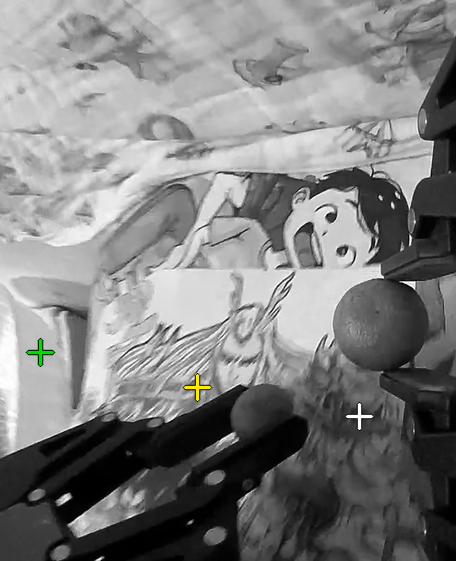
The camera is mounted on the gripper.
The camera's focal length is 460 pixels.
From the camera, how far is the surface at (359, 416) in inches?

About 8.2 in from the camera.

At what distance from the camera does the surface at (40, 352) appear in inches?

Its depth is about 29.3 in.

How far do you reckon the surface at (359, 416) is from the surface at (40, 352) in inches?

Around 26.2 in.

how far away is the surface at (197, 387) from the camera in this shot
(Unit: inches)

Its depth is about 11.0 in.

